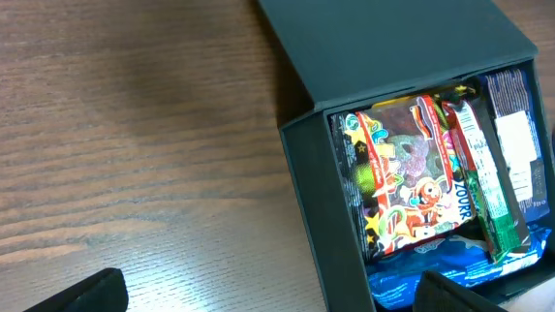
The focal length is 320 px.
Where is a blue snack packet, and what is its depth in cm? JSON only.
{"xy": [453, 255], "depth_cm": 24.6}
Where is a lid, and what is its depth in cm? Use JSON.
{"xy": [369, 46], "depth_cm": 22.8}
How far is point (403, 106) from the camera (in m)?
0.245
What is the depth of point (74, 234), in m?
0.233
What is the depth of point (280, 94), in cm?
27.7
